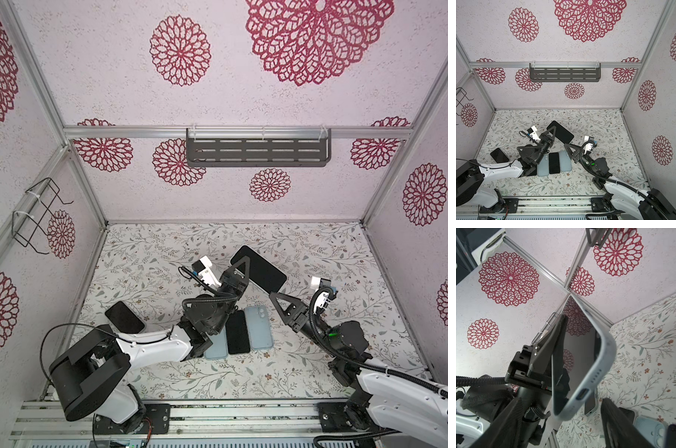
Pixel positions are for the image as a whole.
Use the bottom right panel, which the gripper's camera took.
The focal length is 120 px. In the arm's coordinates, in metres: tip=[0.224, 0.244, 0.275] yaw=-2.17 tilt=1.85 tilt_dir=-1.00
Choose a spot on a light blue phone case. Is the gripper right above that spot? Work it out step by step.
Light blue phone case: pixel (602, 359)
Going straight down, the gripper lands at: (560, 405)
Error right in the image: about 0.044 m
Error up in the image: about -0.027 m (as if seen from straight overhead; perspective puts the point's pixel above the landing spot)
Image right, in the arm's axes = (cos(yaw), sin(yaw)) = (cos(-2.17), sin(-2.17)) = (-0.564, -0.826)
Image up, in the arm's axes = (-sin(yaw), cos(yaw)) = (0.826, -0.564)
Move = error right * image right + error up * image up = 0.044 * (-0.564, -0.826) + (-0.027) * (0.826, -0.564) = (-0.047, -0.021) m
Goal = tip + move = (0.224, 0.244) + (-0.047, -0.021) = (0.177, 0.223) m
Distance to move = sqrt((-0.047)^2 + (-0.021)^2) = 0.051 m
Lined up (within 0.02 m)? 0.051 >= 0.02, so no
